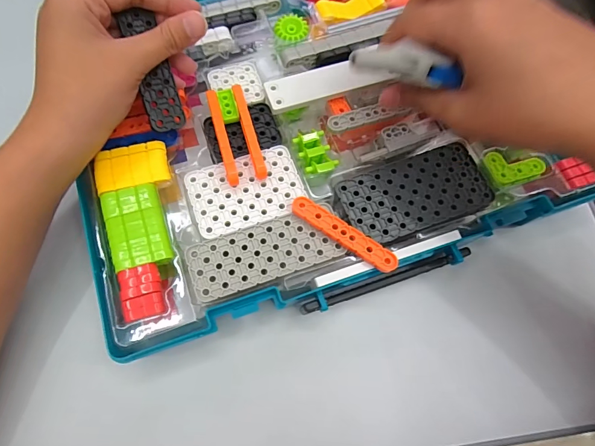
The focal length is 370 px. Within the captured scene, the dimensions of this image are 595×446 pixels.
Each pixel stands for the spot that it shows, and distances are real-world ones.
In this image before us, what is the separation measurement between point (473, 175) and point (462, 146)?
0.023 m

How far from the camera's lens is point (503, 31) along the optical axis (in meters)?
0.181

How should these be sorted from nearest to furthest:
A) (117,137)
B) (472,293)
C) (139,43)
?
(139,43) → (117,137) → (472,293)

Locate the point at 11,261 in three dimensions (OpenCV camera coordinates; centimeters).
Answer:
(-16.7, 2.2, 20.0)

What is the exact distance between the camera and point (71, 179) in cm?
22.1

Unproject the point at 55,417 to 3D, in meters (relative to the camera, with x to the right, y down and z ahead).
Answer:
(-0.157, 0.127, 0.225)

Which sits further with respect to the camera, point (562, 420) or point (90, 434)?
point (562, 420)

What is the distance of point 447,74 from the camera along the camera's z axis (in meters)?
0.209

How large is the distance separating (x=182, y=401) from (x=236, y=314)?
0.073m

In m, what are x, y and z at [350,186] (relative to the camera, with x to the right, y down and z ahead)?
(0.035, -0.025, 0.258)

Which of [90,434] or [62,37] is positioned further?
[90,434]

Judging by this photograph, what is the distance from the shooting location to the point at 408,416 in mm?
250

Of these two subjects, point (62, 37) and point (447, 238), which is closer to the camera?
point (62, 37)

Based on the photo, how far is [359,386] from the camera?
10.12 inches

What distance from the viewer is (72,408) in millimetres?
228

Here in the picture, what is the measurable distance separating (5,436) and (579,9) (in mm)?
1742

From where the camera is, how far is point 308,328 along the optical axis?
0.867 feet

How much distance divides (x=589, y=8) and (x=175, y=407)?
162.9 centimetres

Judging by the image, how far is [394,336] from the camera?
0.267m

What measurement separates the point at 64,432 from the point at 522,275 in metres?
0.336

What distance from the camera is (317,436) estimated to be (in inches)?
9.67

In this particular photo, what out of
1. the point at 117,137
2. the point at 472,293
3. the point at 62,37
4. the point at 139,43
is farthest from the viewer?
the point at 472,293

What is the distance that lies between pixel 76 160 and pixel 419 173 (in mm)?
224
